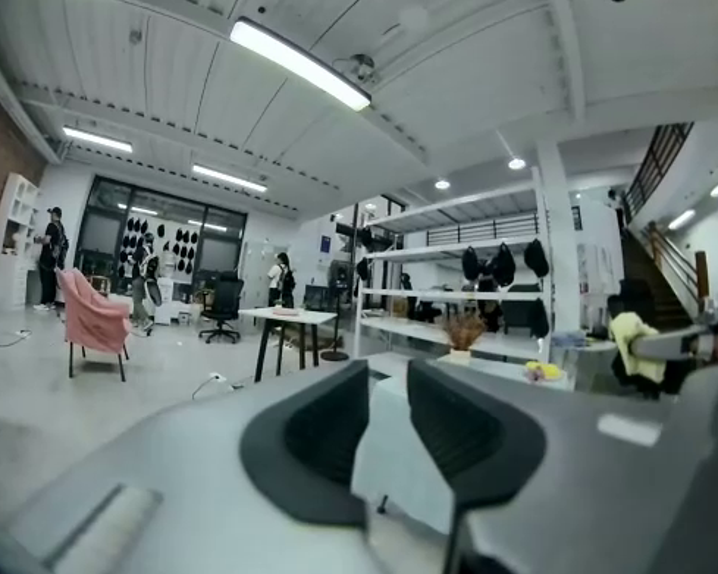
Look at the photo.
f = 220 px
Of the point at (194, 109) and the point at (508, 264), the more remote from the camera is the point at (194, 109).
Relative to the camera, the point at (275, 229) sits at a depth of 4.76 m.
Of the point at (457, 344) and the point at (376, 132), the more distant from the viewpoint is the point at (376, 132).
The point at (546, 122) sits 1.40 m from the camera.
